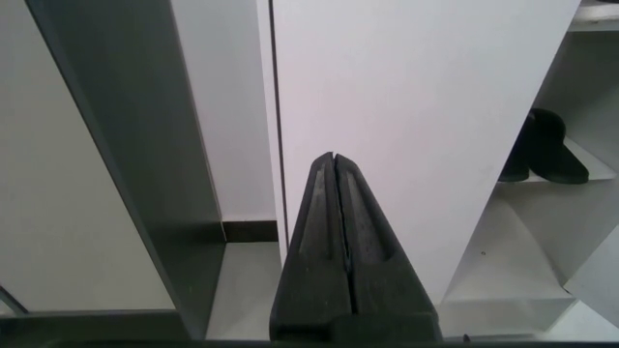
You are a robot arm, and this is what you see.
The range from the camera to the surface at (492, 23) is 26 cm.
The distance separating the surface at (103, 315) and the surface at (559, 130) is roughly 80 cm.
From the surface at (198, 190) to the surface at (205, 212) it is 6 cm.
The distance separating the surface at (184, 201) and the surface at (259, 91) is roughly 23 cm.
Out of the surface at (205, 212) and the surface at (103, 315), the one further from the camera is the surface at (205, 212).
In this image, the depth of the surface at (559, 130) is roughly 51 cm.
